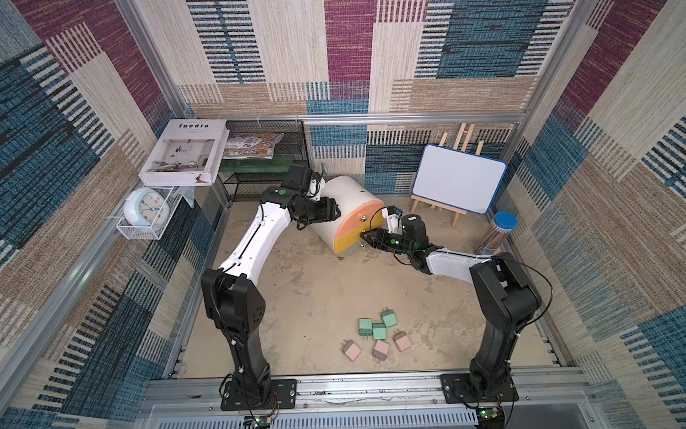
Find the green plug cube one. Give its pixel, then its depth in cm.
(389, 319), 86.5 cm
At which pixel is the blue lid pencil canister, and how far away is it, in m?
(504, 222), 0.876 m
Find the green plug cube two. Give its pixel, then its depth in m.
(365, 328), 0.843 m
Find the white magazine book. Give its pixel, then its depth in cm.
(187, 152), 76.2 cm
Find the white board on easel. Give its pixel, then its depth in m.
(469, 182), 0.989 m
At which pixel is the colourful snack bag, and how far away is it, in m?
(239, 144), 0.860 m
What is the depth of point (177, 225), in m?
0.917
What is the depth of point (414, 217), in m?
0.782
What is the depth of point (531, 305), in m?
0.515
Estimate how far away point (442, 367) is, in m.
0.799
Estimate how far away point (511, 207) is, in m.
1.094
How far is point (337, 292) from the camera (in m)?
0.944
